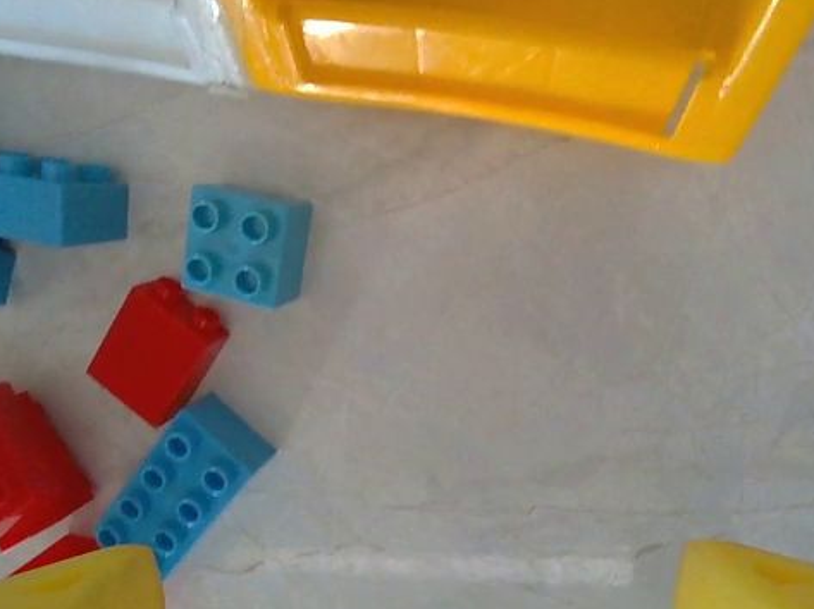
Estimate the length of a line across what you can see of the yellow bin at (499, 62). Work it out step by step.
Physical span ≈ 12.3 cm
Opposite edges: (224, 36), (804, 36)
Apparent span = 804 - 224 = 580 px
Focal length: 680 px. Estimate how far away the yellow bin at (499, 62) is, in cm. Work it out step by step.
Depth = focal length × physical span / apparent span = 680 × 12.3 / 580 = 14.4 cm
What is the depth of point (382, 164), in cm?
20.4
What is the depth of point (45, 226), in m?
0.201
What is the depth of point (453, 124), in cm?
19.6
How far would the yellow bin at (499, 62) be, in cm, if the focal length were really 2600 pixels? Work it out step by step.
Depth = focal length × physical span / apparent span = 2600 × 12.3 / 580 = 55.1 cm
